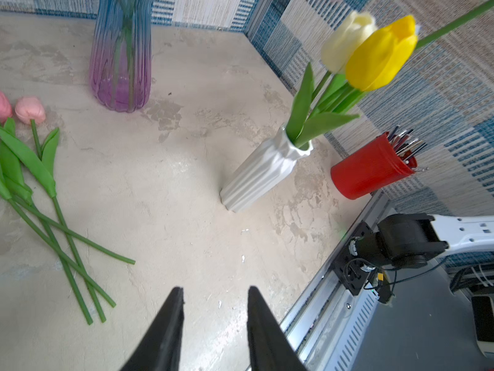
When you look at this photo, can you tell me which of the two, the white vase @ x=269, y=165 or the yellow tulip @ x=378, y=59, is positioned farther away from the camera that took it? The white vase
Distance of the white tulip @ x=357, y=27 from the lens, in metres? ~0.161 m
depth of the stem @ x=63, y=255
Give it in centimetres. ~26.0 cm
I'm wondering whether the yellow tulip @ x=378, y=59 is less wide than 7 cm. Yes
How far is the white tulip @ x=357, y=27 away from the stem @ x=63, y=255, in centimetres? ~37.5 cm
